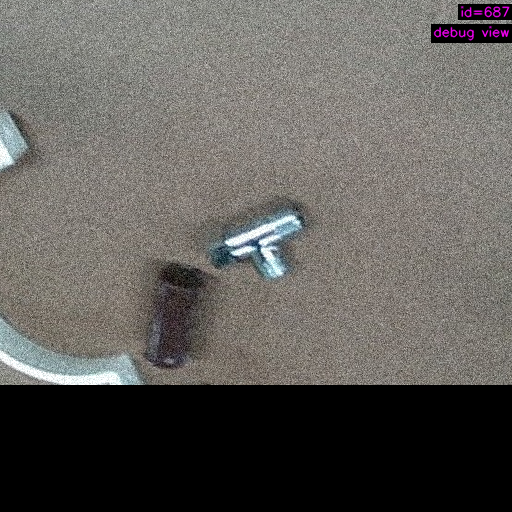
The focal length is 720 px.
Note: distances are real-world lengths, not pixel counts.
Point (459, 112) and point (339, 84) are 6.7 cm apart.
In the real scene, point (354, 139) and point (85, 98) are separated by 15.8 cm, point to point.
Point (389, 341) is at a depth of 44.5 cm.
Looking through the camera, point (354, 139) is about 40.7 cm away.
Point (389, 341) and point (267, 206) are 11.6 cm apart.
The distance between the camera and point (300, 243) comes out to 43.3 cm.
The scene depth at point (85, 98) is 42.6 cm.
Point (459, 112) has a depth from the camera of 39.2 cm.
